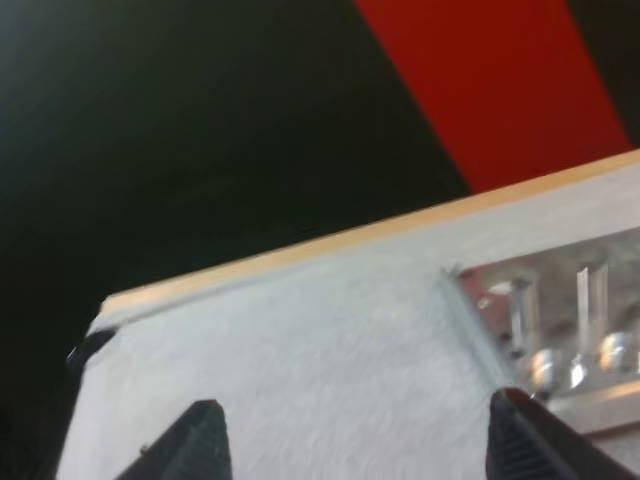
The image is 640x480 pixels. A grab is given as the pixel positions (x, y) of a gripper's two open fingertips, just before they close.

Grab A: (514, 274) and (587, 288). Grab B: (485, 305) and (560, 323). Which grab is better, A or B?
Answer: B

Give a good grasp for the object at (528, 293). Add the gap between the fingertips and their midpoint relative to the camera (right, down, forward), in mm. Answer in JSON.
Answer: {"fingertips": [[493, 306], [553, 319]], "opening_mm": 48, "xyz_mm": [150, 49, 484]}

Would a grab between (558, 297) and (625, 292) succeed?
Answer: Yes

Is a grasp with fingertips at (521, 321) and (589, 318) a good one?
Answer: No

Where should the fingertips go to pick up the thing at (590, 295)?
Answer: [[564, 297], [621, 299]]

